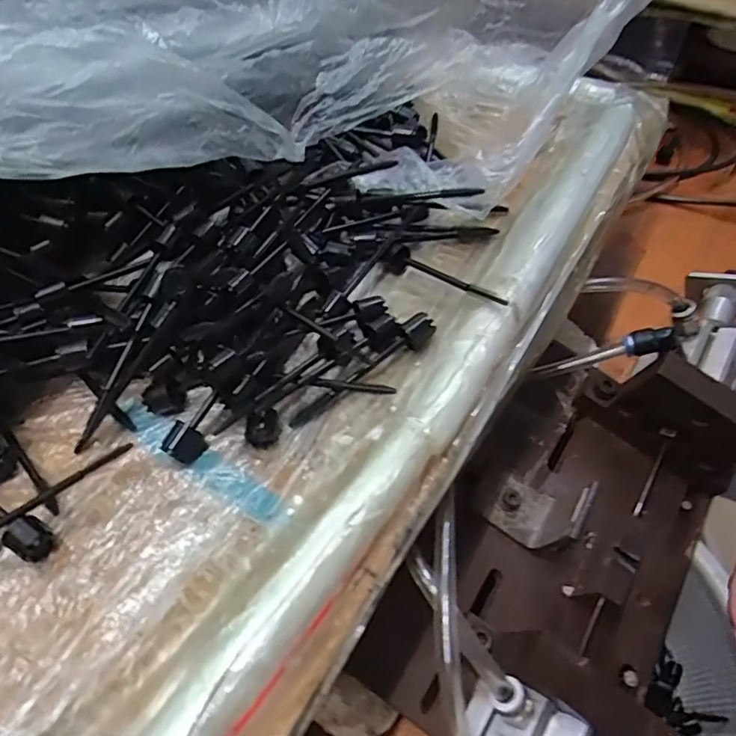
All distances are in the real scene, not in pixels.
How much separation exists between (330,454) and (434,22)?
374 millimetres

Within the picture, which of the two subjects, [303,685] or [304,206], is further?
[304,206]

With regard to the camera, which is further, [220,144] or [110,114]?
[220,144]

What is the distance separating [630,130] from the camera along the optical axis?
38.0 cm

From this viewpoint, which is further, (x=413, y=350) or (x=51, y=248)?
(x=51, y=248)

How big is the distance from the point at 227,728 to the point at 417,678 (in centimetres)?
12.1

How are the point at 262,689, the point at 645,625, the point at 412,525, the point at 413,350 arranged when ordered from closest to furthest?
the point at 262,689, the point at 412,525, the point at 413,350, the point at 645,625

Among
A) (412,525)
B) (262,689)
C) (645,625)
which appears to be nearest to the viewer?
(262,689)

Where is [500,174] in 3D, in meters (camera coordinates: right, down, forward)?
(0.074, -0.108, 0.313)

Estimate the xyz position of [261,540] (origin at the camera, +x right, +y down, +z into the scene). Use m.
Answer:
(-0.045, 0.072, 0.236)

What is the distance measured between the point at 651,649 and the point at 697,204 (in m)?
0.432

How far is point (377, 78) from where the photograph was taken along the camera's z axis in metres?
0.364

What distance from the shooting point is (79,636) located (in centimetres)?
21.8

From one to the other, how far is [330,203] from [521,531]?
0.739 feet

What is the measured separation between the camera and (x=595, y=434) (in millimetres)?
366

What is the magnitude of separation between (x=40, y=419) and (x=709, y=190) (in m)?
0.611

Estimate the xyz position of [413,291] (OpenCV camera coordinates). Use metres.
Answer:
(0.026, -0.044, 0.321)

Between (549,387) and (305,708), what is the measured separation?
251 mm

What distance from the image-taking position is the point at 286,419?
0.903ft

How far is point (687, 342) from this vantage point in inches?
13.45

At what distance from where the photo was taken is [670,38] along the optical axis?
0.593 meters

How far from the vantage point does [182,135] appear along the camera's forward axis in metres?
0.278

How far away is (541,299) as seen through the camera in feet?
0.970
